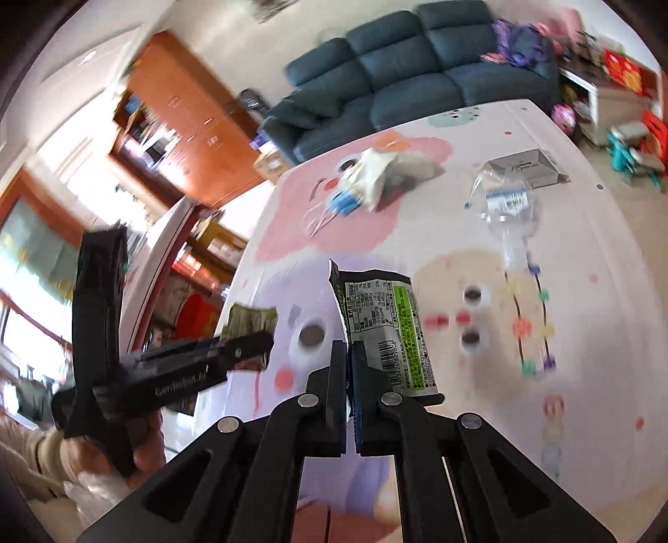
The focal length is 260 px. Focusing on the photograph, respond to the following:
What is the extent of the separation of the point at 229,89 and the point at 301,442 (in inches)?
121.81

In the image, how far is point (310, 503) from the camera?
0.622ft

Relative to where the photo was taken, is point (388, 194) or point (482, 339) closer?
point (482, 339)

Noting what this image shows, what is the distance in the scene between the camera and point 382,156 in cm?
30.3

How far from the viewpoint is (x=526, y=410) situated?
15.0cm

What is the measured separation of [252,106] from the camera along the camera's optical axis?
6.911 ft

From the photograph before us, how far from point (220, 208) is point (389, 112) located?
278.3 cm

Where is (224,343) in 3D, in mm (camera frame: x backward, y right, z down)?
(-170, -87, 41)

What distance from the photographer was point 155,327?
1.36 meters

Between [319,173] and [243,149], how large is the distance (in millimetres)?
2463

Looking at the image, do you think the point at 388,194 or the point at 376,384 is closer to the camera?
the point at 376,384

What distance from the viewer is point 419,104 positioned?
4.003 ft

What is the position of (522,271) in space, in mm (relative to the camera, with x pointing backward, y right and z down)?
(-207, 174, -15)

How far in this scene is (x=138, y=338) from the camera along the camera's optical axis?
916 mm

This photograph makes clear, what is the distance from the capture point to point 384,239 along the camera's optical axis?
320mm

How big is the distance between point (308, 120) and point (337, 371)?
6.411ft

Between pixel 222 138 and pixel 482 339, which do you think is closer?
pixel 482 339
